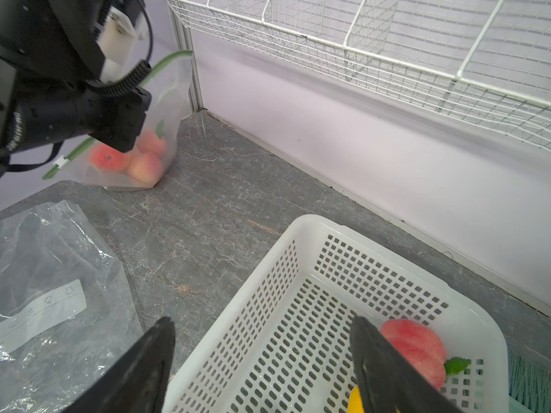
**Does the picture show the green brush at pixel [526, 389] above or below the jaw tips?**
below

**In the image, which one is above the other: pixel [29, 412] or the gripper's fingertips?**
the gripper's fingertips

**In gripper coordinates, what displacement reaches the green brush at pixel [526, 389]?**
right by 0.349 metres / down by 0.257 metres / forward by 0.110 metres

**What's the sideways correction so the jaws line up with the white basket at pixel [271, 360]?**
right by 0.013 metres

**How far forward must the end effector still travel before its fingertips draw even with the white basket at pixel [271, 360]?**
0.133 metres

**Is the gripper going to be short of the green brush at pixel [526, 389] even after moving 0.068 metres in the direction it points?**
yes

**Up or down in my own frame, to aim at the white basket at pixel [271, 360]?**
down

